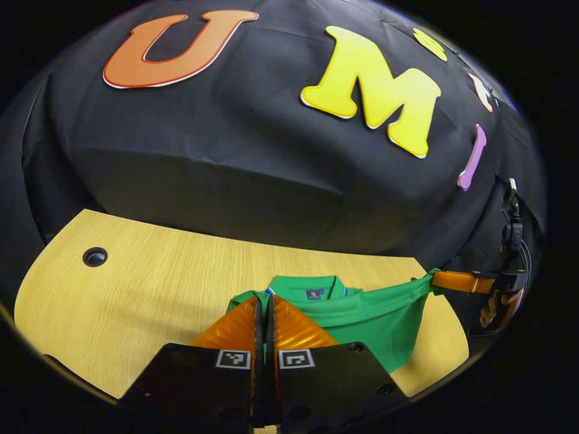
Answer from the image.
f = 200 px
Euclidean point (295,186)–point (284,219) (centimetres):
8.5
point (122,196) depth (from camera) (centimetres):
27.8
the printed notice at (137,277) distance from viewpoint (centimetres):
no printed notice in this image
